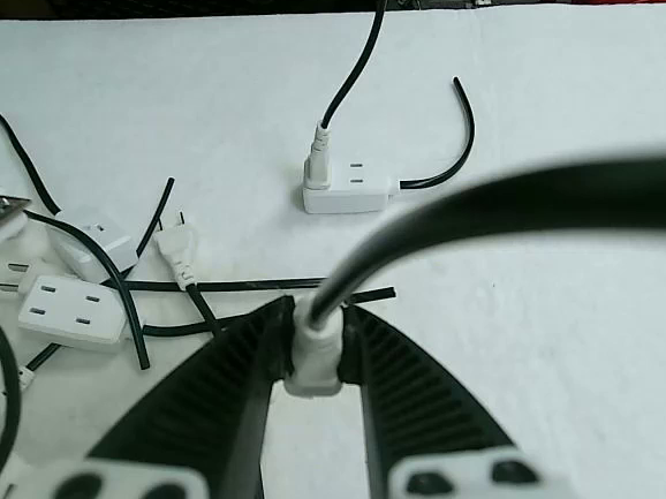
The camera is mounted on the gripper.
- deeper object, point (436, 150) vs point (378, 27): point (436, 150)
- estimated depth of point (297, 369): 12.8 centimeters
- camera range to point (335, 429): 23.9 centimeters
